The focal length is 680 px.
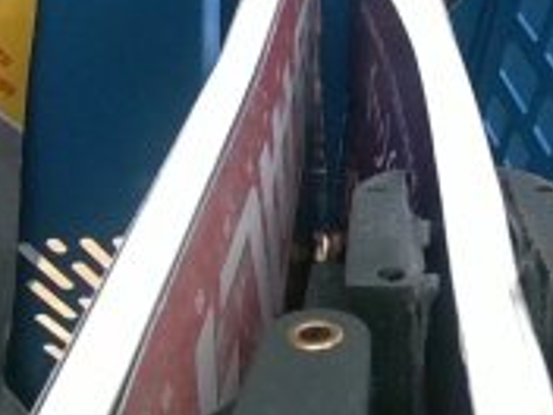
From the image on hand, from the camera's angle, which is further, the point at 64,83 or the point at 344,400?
the point at 64,83

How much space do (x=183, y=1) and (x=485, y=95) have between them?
0.302 feet

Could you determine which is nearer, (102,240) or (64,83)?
(64,83)

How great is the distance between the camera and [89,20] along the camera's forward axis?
19.3 centimetres

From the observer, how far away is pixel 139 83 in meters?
0.207

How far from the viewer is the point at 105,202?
0.780 ft

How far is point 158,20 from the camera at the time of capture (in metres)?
0.194

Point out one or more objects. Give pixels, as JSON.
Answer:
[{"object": "half-hidden magazine", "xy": [410, 95]}]

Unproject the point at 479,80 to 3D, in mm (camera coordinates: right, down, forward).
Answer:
(63, -40, 204)

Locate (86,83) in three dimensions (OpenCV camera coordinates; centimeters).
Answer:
(-5.4, -3.6, 20.6)

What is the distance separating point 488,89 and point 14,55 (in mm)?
133

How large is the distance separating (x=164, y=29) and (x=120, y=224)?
77mm

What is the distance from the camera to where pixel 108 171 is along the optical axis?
0.750 ft

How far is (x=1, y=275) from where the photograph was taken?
0.233 metres

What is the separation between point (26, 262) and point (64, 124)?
0.063m

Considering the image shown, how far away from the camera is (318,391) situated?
6.2 cm

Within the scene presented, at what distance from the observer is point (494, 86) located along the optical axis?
0.193 meters

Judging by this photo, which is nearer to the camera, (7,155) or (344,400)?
(344,400)
